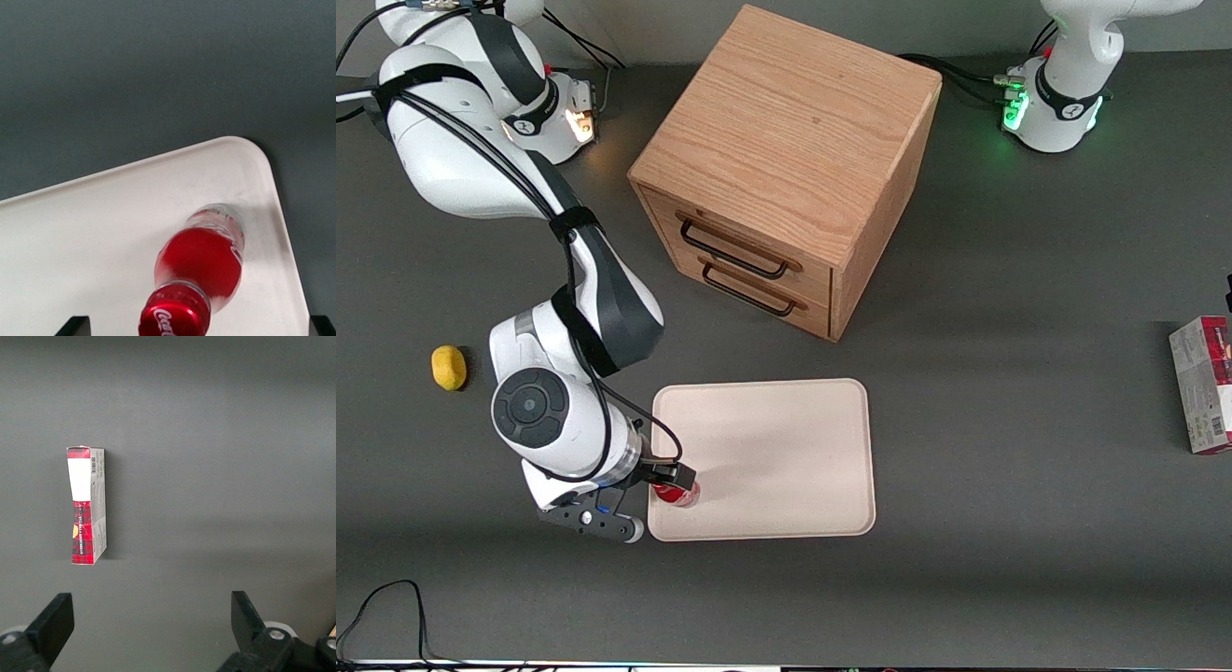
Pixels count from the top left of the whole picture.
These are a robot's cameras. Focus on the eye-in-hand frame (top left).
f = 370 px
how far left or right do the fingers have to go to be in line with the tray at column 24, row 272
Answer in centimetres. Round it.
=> left by 17 cm
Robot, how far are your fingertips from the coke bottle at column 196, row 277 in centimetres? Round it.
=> about 3 cm
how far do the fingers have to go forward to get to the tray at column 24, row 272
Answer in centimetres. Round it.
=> about 18 cm
